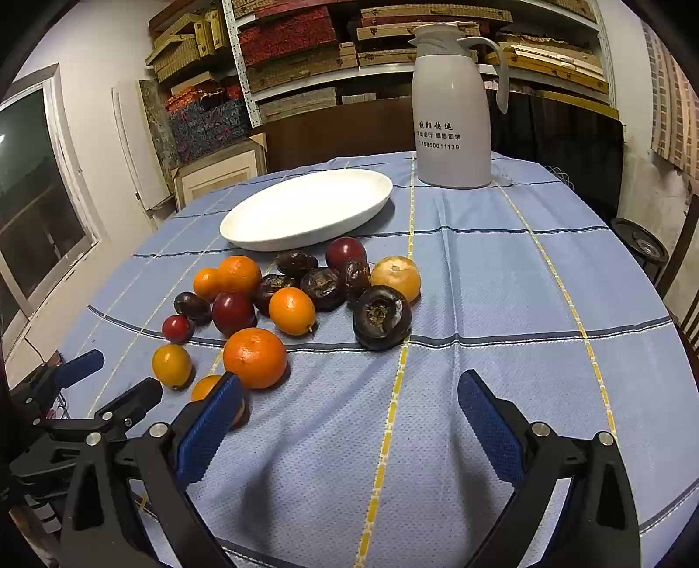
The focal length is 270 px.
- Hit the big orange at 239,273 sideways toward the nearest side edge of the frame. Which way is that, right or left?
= left
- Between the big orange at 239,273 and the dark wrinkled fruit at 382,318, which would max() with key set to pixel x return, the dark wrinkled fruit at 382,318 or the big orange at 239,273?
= the dark wrinkled fruit
